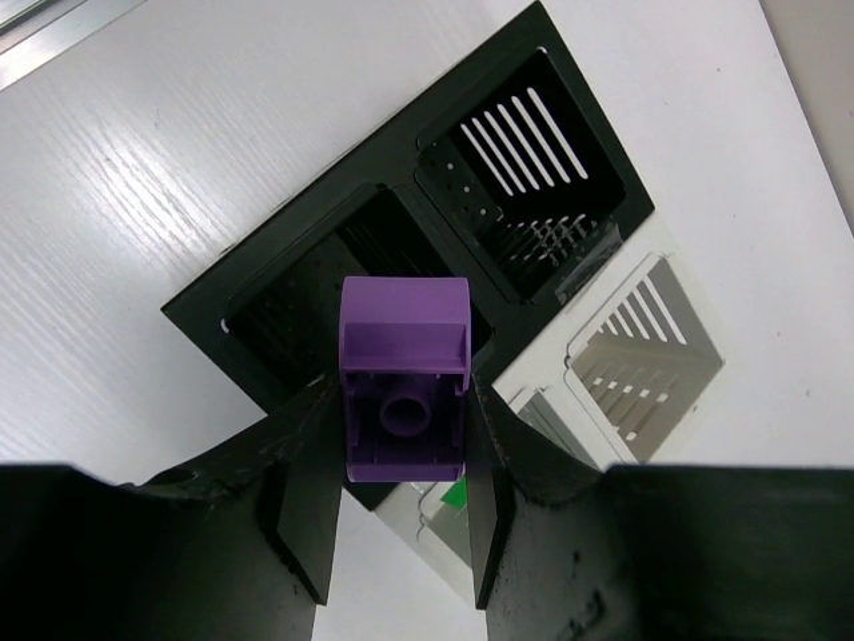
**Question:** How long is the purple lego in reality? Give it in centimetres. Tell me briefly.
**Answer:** I'd say 5.7 cm.

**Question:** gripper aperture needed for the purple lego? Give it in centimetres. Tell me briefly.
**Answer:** Somewhere near 3.2 cm.

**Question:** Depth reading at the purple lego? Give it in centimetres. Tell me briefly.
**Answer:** Roughly 13.0 cm.

